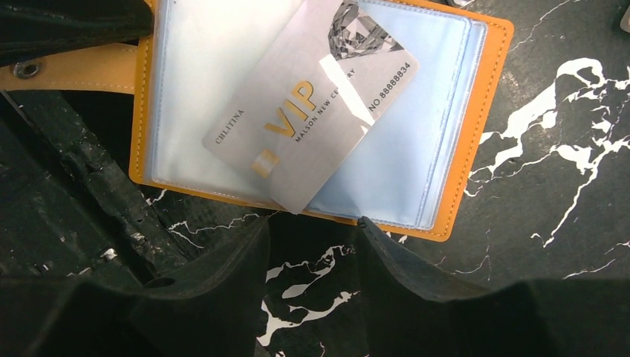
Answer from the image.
Lining my fingers up with the white printed VIP card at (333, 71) takes a sideways move of one centimetre right.
Counting only the direction the gripper points, the white printed VIP card is ahead of the jaw tips by four centimetres.
